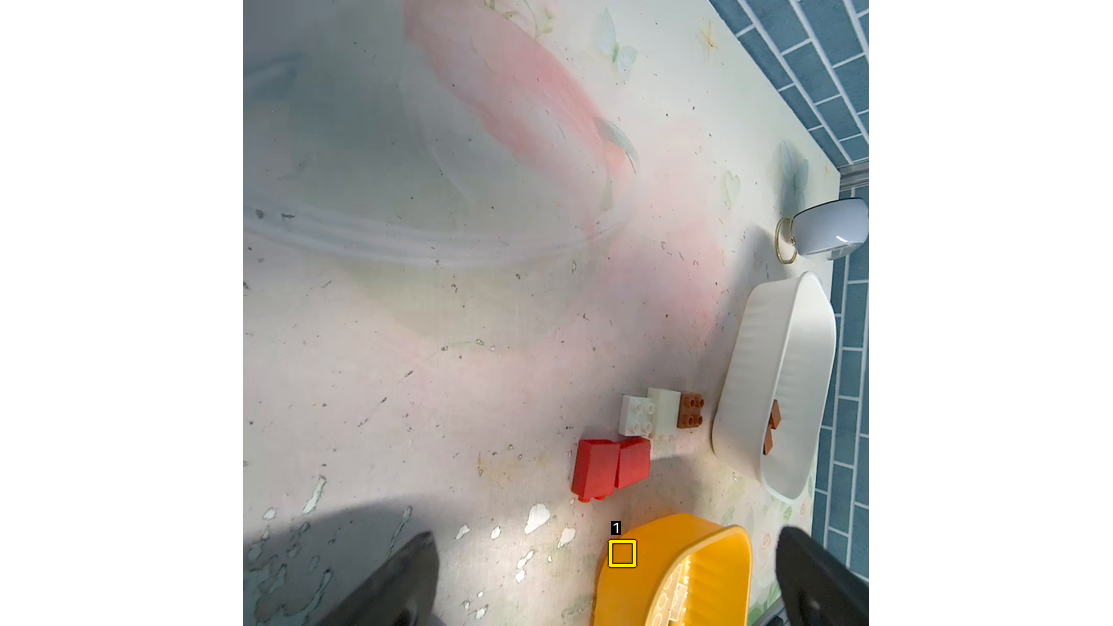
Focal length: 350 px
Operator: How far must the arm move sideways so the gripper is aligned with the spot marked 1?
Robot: About 16 millimeters right.
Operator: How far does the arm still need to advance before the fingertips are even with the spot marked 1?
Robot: 127 millimeters in the pointing direction.
